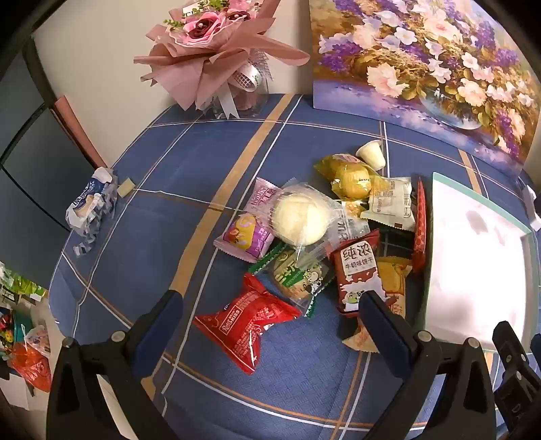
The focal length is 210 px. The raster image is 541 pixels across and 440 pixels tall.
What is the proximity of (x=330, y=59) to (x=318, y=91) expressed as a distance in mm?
83

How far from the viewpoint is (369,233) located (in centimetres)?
19.5

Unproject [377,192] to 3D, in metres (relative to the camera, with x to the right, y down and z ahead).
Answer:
(0.129, -0.048, 0.223)

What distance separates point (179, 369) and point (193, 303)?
0.086 meters

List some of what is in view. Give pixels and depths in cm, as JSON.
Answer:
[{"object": "red crinkled foil packet", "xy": [249, 325], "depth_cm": 16.1}, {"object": "blue checked tablecloth", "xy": [168, 190], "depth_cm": 33.0}]

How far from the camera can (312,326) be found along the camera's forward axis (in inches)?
7.70

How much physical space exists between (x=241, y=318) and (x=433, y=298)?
217mm

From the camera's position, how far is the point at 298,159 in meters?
0.316

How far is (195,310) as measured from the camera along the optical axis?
220 millimetres

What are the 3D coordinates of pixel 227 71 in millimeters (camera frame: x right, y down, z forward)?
(-67, -256, 253)

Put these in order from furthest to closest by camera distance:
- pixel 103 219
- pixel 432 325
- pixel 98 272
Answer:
pixel 103 219
pixel 98 272
pixel 432 325

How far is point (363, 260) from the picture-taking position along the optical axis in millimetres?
178

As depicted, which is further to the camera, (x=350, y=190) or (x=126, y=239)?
(x=126, y=239)

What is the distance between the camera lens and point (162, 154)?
1.298ft

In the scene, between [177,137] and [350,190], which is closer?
[350,190]

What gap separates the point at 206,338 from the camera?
0.203m

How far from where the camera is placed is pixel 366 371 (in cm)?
16.0

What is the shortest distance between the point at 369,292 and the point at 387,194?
6.54 inches
